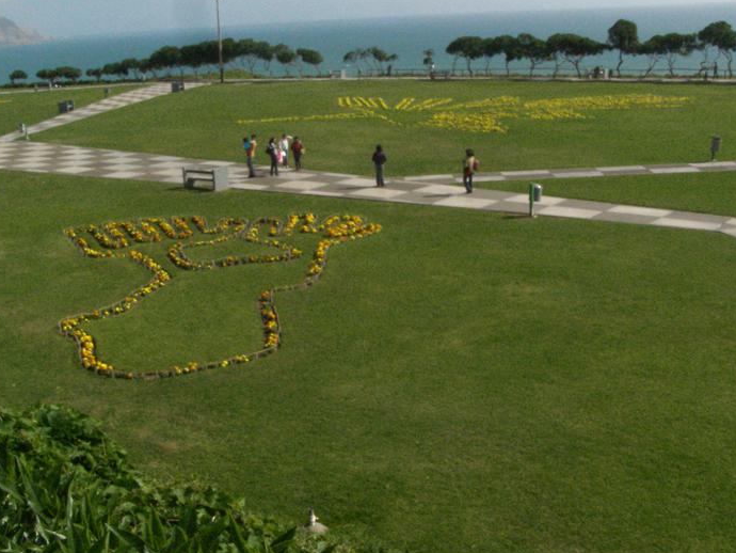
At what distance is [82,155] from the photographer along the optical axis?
38723mm

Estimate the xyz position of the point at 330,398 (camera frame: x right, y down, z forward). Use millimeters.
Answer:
(-616, 1990, 13761)

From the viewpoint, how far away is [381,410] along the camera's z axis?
13.3 meters

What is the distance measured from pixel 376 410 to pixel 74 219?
1655cm

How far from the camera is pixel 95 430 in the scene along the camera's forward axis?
9.77 metres

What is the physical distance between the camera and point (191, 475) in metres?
10.8

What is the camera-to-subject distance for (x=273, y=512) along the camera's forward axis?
34.9ft

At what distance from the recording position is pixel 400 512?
10562 mm

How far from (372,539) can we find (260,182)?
73.8ft

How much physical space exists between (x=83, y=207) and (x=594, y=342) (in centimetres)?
1879

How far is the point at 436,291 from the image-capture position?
1871cm

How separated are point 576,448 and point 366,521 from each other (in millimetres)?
3348

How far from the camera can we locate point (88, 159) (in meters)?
37.5

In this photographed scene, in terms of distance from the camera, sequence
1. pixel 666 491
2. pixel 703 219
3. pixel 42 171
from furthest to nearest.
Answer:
pixel 42 171, pixel 703 219, pixel 666 491

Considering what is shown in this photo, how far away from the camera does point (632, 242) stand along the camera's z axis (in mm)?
21964

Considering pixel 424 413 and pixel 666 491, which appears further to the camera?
pixel 424 413

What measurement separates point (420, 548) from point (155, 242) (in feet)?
52.0

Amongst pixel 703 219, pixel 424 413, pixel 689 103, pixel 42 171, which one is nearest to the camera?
pixel 424 413

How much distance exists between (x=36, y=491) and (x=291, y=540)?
2104 mm

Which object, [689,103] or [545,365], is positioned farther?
[689,103]

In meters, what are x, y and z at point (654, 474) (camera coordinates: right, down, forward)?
(3.79, 2.62, 11.12)

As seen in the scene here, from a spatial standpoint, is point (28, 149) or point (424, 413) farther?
point (28, 149)

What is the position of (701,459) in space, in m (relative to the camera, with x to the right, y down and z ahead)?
(4.54, 2.49, 11.43)
